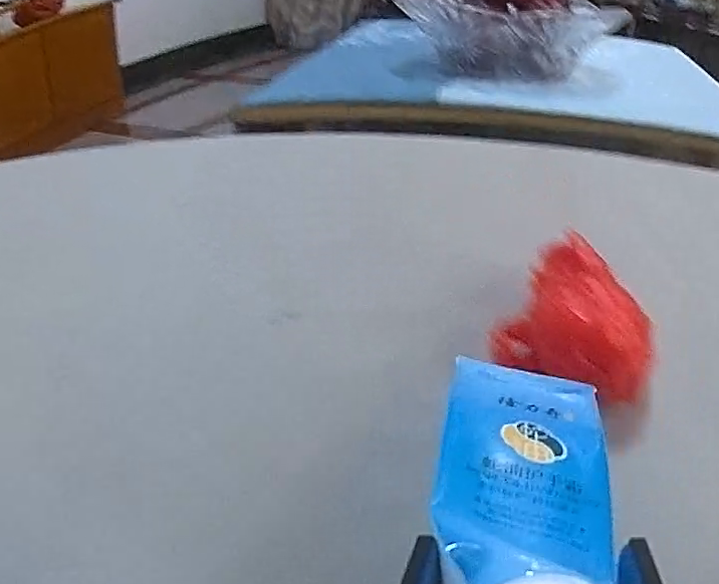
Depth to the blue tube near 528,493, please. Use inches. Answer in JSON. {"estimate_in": 4.7}
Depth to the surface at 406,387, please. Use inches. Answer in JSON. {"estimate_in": 9.4}
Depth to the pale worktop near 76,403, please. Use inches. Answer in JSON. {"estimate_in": 9.9}
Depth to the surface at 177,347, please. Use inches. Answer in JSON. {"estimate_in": 10.9}
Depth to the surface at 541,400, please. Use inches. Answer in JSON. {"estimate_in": 6.3}
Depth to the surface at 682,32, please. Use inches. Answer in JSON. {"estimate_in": 71.7}
